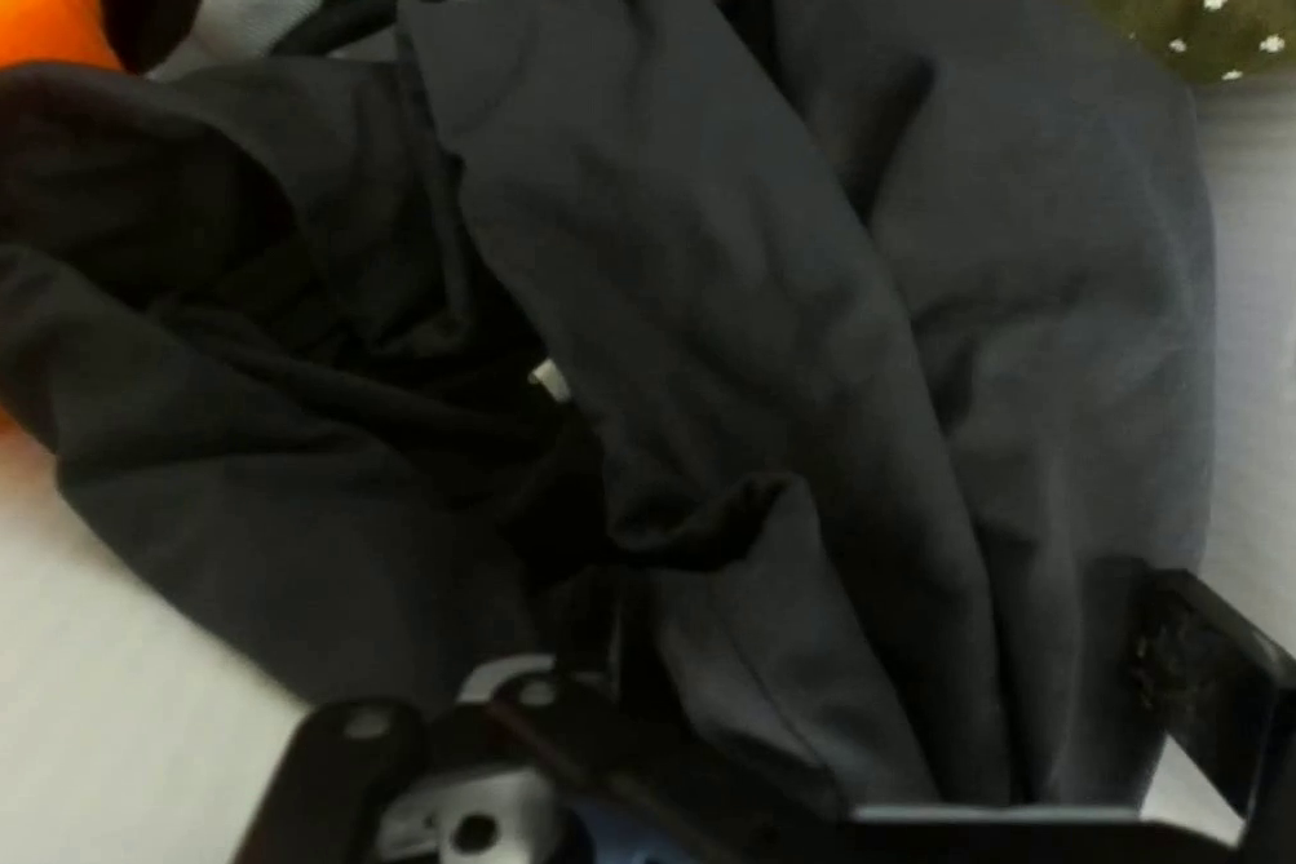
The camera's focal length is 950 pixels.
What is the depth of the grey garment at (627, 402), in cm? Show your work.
Actual span ≈ 19.8 cm
Opposite edges: (3, 402), (1208, 402)
Apparent span = 1208 - 3 = 1205 px
Depth = focal length × actual span / apparent span = 950 × 19.8 / 1205 = 15.6 cm
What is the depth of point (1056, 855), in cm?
9.0
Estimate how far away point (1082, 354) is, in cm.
14.9
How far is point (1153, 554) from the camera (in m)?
0.155
